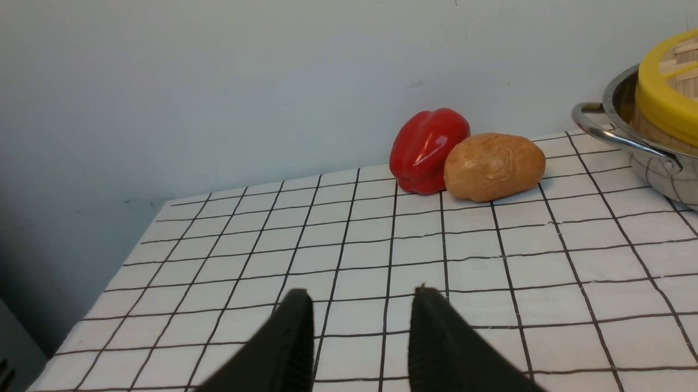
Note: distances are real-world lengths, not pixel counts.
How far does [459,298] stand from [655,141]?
0.626ft

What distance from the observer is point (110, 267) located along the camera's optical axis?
27.49 inches

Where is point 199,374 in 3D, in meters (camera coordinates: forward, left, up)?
(0.362, 0.111, -0.127)

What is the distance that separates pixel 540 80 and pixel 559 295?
0.272 m

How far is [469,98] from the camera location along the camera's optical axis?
1.789 feet

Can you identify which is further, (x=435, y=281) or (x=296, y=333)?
(x=435, y=281)

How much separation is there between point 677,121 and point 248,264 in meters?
0.375

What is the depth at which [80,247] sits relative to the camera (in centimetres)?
68.0

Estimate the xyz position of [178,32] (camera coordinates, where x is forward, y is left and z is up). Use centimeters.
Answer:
(50.7, 17.8, 17.4)

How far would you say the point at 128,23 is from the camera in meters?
0.503

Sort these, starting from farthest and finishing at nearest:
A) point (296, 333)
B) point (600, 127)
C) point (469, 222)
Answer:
point (469, 222), point (600, 127), point (296, 333)

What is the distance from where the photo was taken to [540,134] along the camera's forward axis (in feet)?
1.851

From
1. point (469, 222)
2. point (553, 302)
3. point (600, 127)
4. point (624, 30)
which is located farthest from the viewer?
point (624, 30)

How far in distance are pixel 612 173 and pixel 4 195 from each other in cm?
71.3

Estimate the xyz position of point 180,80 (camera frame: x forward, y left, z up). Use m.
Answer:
(0.538, 0.186, 0.133)

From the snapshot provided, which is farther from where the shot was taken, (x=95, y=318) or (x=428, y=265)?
(x=95, y=318)

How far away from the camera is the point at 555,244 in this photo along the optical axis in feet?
1.310

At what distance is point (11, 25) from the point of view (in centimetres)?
50.7

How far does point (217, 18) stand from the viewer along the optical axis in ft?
1.632

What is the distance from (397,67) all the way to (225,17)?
183mm

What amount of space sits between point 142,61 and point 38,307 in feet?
1.489

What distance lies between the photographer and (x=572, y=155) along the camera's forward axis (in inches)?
20.03

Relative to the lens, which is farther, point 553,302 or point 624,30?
point 624,30
